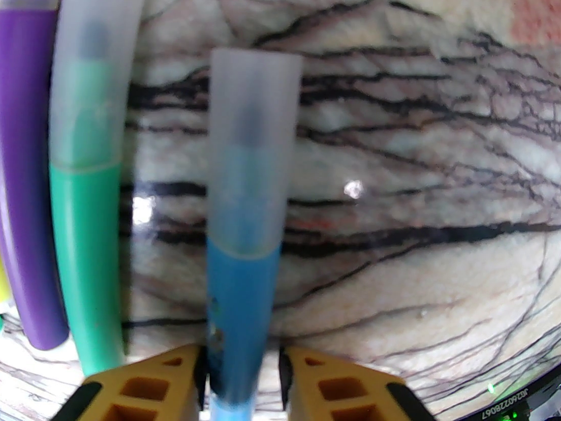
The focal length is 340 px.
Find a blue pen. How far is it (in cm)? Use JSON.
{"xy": [238, 287], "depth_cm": 6.5}
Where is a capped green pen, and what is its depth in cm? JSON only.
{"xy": [86, 246], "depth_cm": 6.4}
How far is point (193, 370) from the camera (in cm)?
7.1
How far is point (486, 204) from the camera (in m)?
0.071
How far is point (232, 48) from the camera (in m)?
0.061
